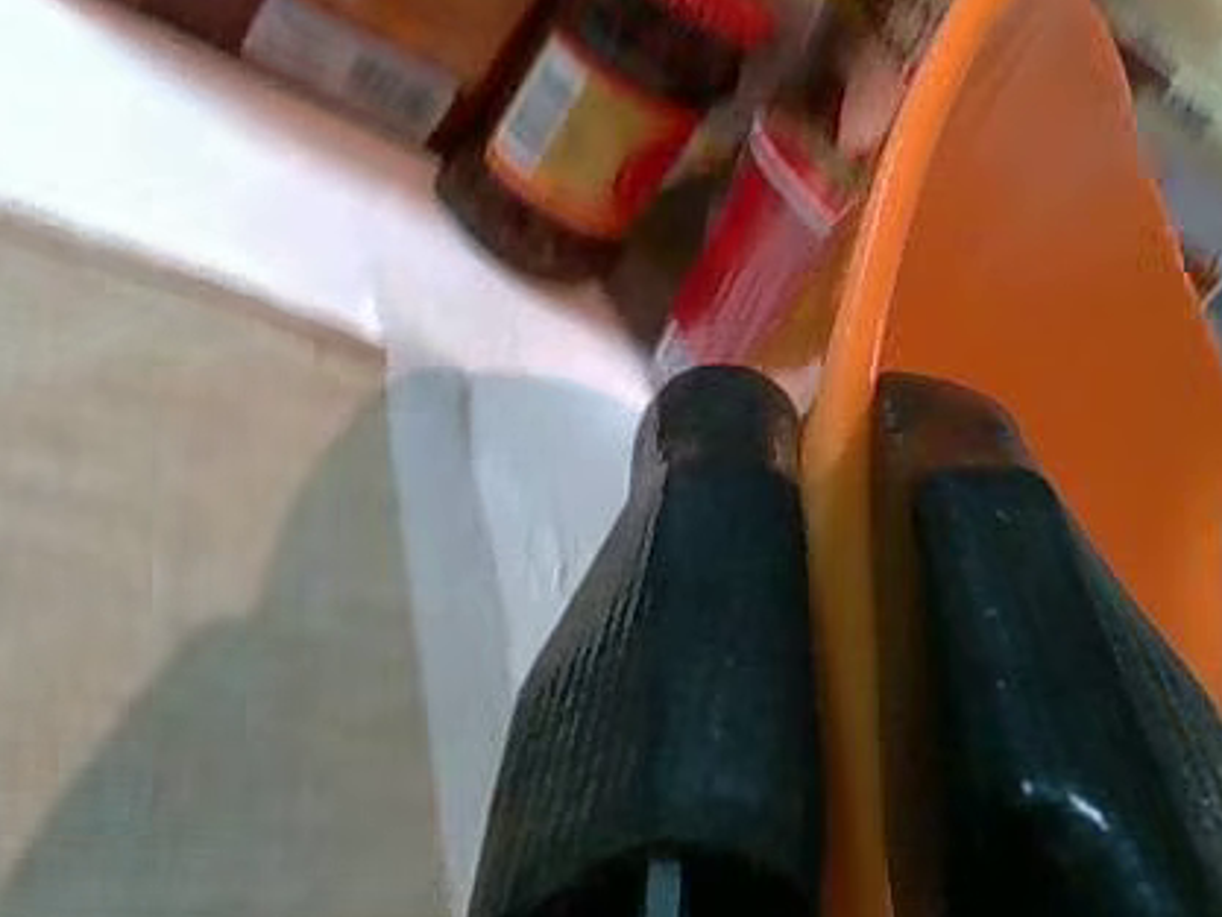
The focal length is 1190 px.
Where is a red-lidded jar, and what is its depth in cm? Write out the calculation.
Pixel: (652, 33)
Edge pixels: (536, 53), (681, 152)
Size in pixels = sqrt((681 - 536)^2 + (152 - 53)^2) = 176 px
Actual size ≈ 5.3 cm
Depth = focal length * actual size / size in pixels = 1190 * 5.3 / 176 = 35.8 cm
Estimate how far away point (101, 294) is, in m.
0.253
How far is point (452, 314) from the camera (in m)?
0.337
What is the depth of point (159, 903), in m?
0.166
